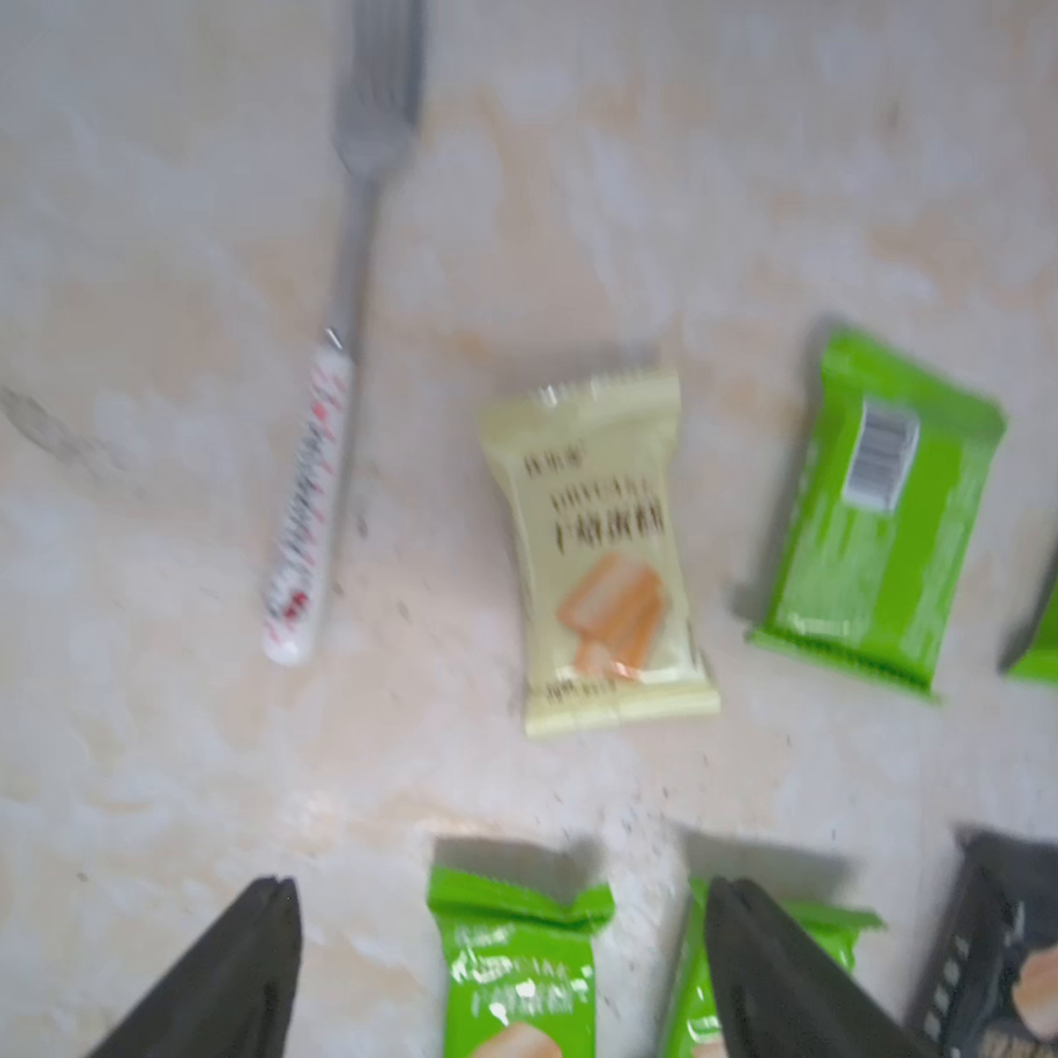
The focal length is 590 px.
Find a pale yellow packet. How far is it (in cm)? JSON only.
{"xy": [607, 550], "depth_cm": 15.7}
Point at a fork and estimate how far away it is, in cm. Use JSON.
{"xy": [343, 318], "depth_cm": 16.5}
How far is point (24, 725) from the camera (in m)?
0.175
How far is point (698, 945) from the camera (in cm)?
17.0
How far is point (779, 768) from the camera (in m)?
0.172
